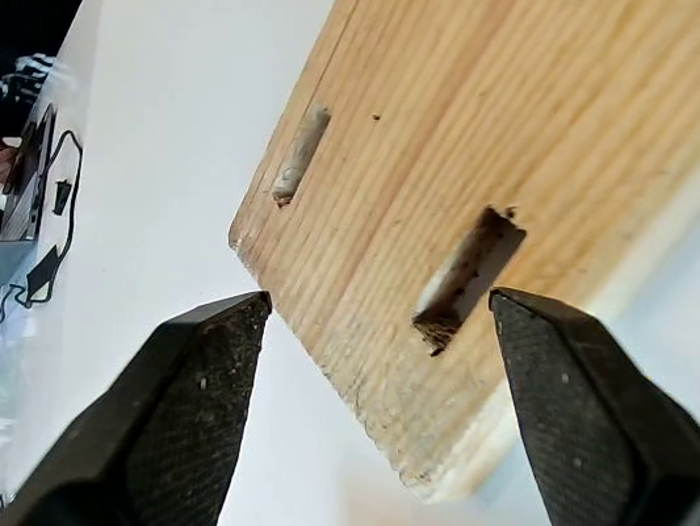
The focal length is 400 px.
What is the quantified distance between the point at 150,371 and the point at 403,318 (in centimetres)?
7.6

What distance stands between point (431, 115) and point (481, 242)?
0.158 ft

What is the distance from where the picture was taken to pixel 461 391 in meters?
0.103

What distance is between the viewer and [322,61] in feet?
0.573

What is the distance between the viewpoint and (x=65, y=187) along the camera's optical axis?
51.5 centimetres

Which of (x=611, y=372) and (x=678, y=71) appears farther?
(x=678, y=71)

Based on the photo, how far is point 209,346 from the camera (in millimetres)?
71

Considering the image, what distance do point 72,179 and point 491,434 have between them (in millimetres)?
557

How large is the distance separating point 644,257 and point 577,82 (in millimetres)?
46

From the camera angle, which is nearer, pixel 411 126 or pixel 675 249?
pixel 675 249

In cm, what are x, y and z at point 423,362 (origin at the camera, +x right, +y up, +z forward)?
(2.1, -2.9, 11.4)

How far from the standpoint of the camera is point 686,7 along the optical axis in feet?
0.279

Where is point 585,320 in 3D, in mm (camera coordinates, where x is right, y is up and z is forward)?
(41, -10, 68)

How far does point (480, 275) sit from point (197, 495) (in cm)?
8.4

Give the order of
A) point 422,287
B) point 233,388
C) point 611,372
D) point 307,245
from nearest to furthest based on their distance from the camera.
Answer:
point 611,372
point 233,388
point 422,287
point 307,245

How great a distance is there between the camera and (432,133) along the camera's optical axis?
0.128m

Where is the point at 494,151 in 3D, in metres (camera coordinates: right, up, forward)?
(0.040, 0.031, 0.110)

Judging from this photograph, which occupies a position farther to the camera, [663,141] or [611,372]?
[663,141]

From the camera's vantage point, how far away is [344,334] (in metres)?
0.138

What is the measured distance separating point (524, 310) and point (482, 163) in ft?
0.172

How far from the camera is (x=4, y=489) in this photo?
0.463 m

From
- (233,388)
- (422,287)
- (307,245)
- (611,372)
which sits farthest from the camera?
(307,245)

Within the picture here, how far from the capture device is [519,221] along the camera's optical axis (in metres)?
0.102
